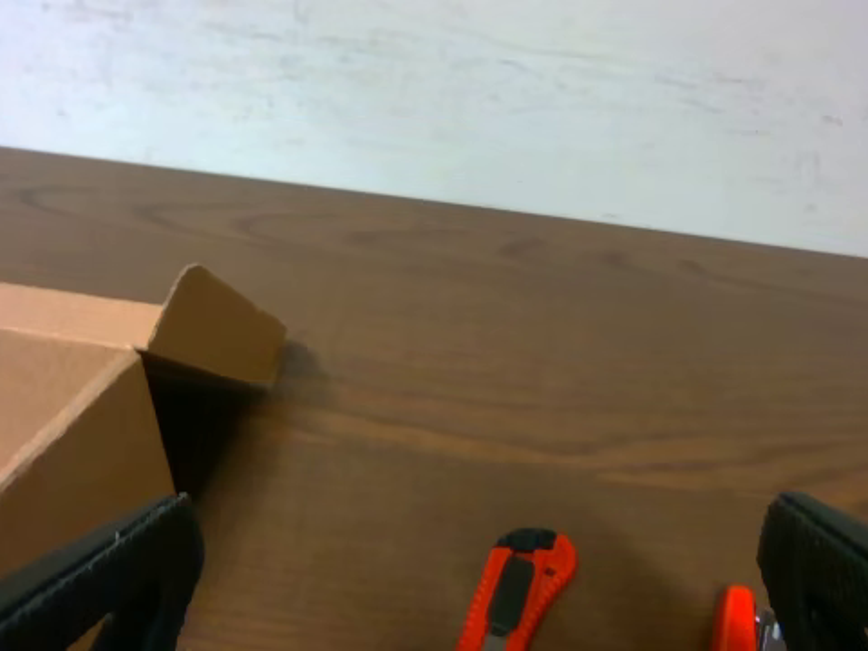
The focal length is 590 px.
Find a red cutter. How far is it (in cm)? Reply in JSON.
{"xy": [530, 566], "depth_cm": 25.4}
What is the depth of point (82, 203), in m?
0.512
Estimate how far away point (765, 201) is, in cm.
57.6
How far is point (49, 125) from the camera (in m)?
0.577
